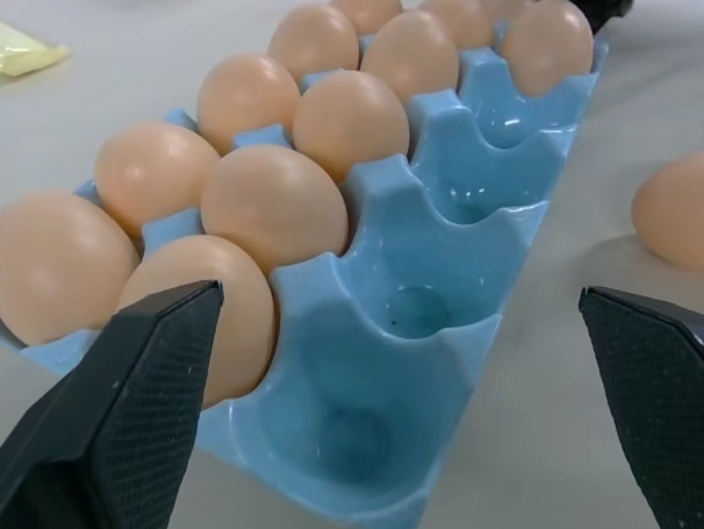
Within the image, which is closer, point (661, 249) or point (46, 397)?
point (46, 397)

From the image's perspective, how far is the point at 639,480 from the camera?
8.2 centimetres

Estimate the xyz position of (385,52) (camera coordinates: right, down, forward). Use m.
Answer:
(0.013, -0.083, 0.209)

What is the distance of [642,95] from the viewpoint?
25.9cm

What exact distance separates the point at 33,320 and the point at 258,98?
0.101 metres

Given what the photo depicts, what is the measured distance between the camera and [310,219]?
14.9 cm

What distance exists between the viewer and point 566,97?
0.205 metres

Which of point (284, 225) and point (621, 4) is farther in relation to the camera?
point (621, 4)

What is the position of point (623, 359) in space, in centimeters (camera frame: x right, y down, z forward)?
(4.5, 1.6, 8.7)

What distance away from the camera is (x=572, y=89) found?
0.205m

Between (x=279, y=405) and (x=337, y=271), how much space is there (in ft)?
0.120

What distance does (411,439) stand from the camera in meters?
0.127

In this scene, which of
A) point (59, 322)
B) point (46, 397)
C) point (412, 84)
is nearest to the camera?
point (46, 397)

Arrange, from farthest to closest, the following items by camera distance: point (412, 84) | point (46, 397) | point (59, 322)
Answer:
point (412, 84), point (59, 322), point (46, 397)

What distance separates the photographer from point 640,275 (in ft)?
0.609

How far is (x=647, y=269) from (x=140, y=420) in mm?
179

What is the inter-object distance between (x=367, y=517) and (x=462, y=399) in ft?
0.109

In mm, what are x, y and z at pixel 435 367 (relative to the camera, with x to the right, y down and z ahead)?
(19, 24, 124)

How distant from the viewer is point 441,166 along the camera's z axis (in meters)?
0.189

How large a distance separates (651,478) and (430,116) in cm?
13.7

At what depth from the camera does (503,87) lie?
21.7 centimetres
